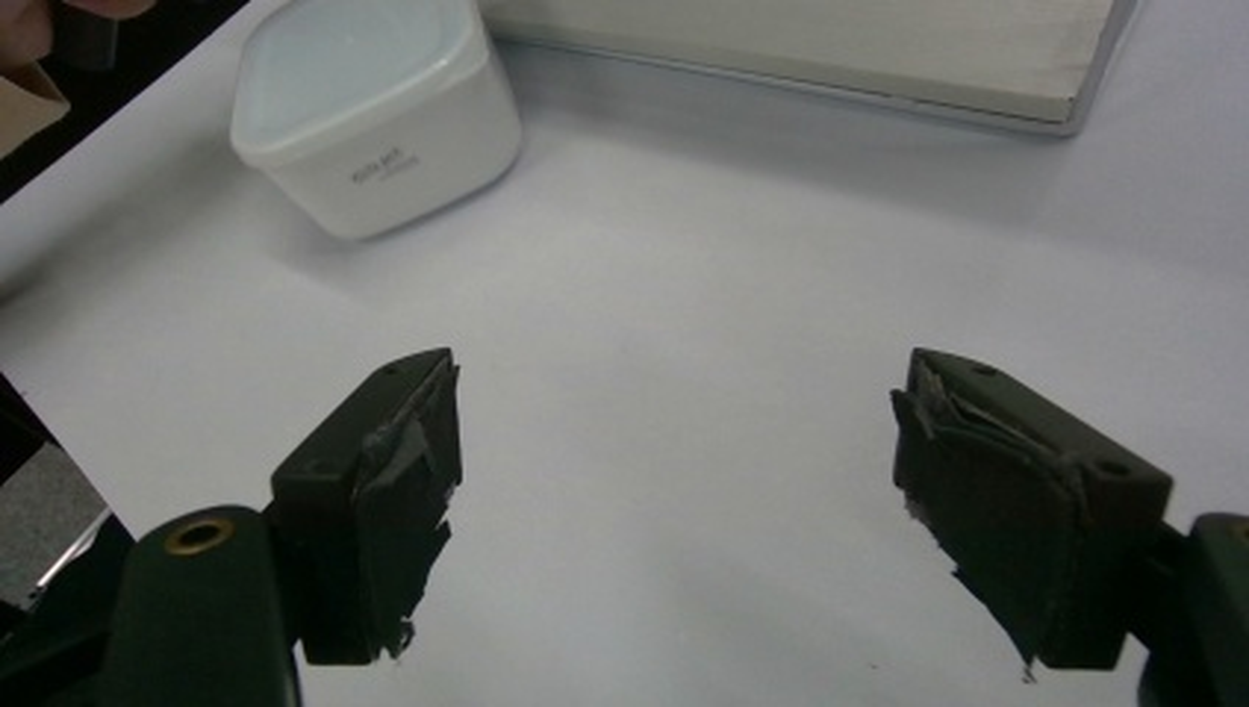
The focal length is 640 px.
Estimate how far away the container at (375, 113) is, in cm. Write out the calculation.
Physical size ≈ 11.7 cm
Edge pixels: (234, 120), (516, 120)
Apparent size = 516 - 234 = 282 px
Depth = focal length × physical size / apparent size = 640 × 11.7 / 282 = 26.6 cm
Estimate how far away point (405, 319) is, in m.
0.264
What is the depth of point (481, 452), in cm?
22.0
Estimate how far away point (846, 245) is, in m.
0.221
